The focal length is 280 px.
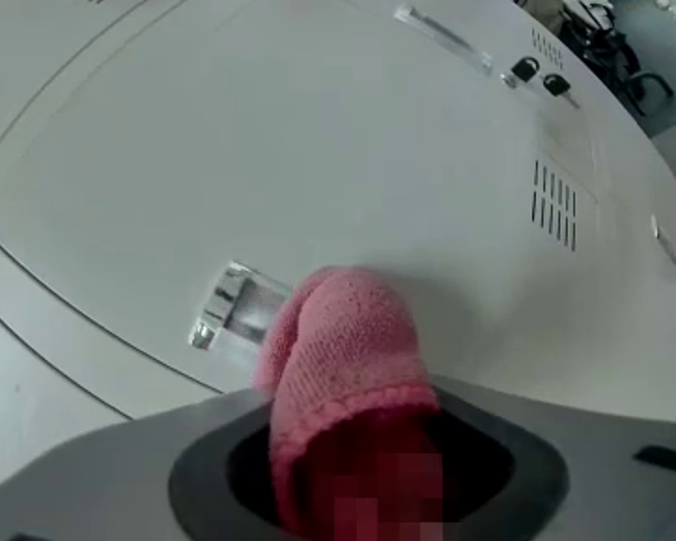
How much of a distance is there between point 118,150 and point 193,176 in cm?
4.6

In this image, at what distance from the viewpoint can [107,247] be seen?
11.3cm

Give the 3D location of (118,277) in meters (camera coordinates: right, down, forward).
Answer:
(-0.101, 0.005, 0.113)

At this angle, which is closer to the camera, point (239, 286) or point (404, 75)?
point (239, 286)

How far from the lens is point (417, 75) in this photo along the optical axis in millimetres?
179

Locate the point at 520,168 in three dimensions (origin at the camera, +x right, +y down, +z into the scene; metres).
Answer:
(0.145, -0.079, 0.190)

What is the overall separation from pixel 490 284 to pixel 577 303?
0.102 metres

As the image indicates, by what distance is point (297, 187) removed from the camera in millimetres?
141

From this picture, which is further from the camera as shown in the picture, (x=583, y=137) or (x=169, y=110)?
(x=583, y=137)

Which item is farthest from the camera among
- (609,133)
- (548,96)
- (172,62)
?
(609,133)

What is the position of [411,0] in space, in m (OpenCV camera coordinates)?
(0.071, -0.268, 0.202)

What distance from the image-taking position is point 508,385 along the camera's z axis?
0.154 m

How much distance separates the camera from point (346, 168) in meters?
0.150

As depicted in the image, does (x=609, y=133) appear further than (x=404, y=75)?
Yes

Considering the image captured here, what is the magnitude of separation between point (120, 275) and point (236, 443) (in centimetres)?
9.8

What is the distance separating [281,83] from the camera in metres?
0.149

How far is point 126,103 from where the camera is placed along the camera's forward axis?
4.87 inches

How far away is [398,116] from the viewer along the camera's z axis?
167 mm

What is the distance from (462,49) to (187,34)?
235 millimetres

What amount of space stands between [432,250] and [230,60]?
0.564 ft

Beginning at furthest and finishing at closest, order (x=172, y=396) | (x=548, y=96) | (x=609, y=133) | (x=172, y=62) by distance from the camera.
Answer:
(x=609, y=133)
(x=548, y=96)
(x=172, y=62)
(x=172, y=396)

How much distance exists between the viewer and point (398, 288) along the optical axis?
0.480 feet

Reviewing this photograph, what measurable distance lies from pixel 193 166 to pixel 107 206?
1.87 inches
